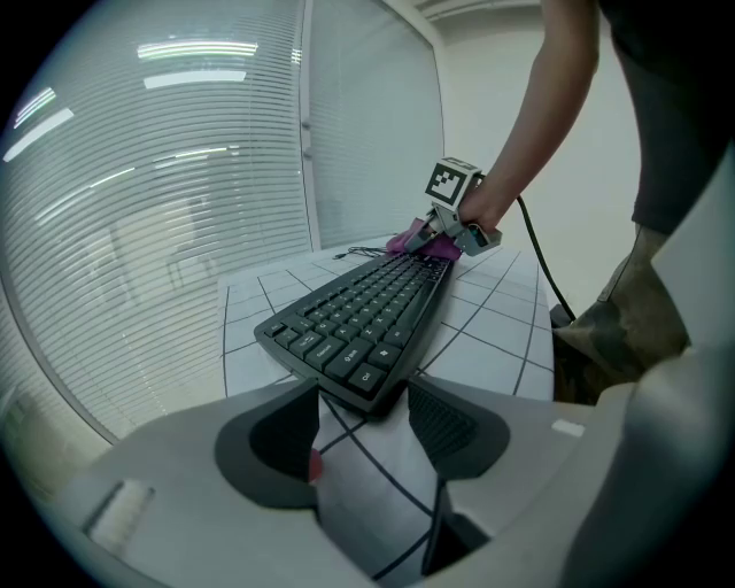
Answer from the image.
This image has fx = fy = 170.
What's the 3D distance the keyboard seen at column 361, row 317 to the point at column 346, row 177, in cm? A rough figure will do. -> roughly 67 cm
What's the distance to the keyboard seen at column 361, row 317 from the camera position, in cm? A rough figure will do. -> roughly 16 cm
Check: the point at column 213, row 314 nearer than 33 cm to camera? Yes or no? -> no
